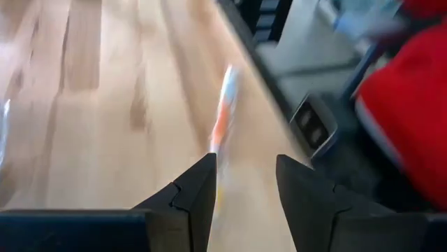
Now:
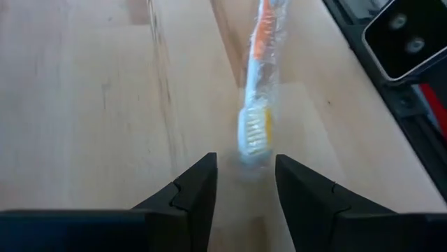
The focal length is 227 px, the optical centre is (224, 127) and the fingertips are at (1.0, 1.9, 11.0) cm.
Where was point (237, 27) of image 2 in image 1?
[205, 124]
